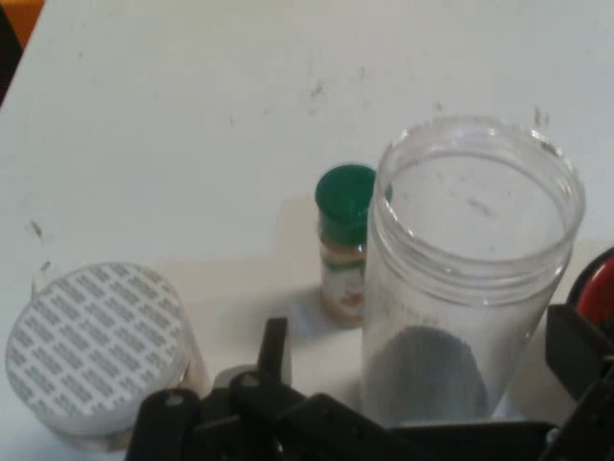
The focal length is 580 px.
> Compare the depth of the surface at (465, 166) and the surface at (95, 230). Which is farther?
the surface at (95, 230)
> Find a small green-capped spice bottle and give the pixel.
(342, 245)
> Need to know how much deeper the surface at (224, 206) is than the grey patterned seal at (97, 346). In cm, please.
19.3 centimeters
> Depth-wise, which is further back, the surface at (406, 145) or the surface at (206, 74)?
the surface at (206, 74)
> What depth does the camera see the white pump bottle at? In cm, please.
white pump bottle not visible
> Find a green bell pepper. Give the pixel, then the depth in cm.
green bell pepper not visible
